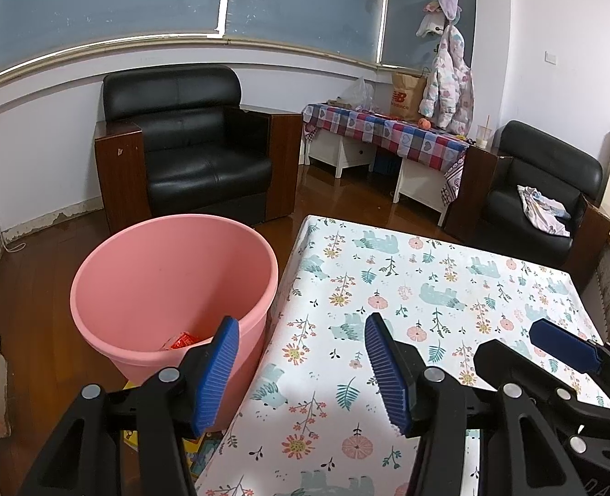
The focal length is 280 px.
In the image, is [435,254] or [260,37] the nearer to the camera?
[435,254]

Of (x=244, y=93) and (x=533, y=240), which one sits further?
(x=244, y=93)

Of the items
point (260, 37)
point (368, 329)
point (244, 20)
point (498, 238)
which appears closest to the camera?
point (368, 329)

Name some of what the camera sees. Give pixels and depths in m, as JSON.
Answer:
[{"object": "pink tub", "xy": [127, 261], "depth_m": 0.306}]

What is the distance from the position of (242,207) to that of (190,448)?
41.19 inches

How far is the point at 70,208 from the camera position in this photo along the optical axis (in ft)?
4.07

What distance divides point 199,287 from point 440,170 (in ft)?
4.87

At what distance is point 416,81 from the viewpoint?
158.7 cm

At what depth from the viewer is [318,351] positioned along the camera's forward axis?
9.55 inches

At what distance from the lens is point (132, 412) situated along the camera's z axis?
0.199 feet

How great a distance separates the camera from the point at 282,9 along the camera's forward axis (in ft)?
4.64

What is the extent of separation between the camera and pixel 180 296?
1.267 ft

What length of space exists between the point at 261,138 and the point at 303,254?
0.98 m

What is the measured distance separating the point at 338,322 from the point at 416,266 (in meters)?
0.16

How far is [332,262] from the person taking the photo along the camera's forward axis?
1.168ft

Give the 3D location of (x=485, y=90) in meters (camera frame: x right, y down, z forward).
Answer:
(1.283, -1.113, 1.454)

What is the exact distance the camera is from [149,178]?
914 millimetres

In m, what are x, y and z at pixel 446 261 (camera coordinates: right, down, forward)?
(0.209, 0.020, 0.381)
